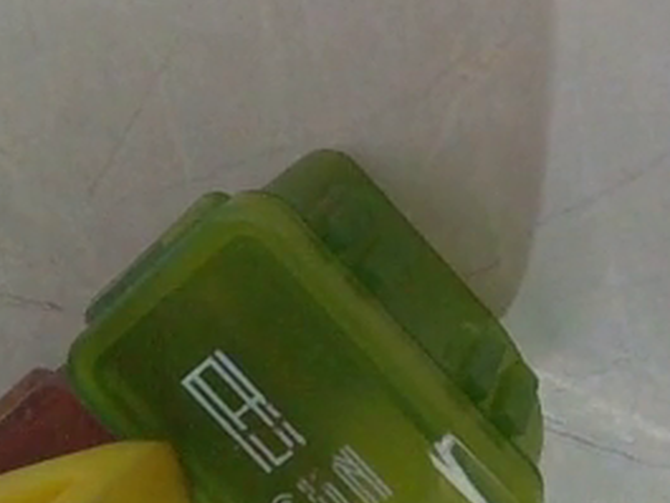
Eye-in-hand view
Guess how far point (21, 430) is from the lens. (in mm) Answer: roughly 106 mm
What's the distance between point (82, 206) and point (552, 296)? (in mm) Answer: roughly 55 mm
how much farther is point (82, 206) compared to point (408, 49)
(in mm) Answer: roughly 22 mm
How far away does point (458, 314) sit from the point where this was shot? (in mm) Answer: roughly 102 mm
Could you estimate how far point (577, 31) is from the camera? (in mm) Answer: roughly 93 mm
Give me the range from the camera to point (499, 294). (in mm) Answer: roughly 107 mm
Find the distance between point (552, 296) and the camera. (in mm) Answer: roughly 105 mm
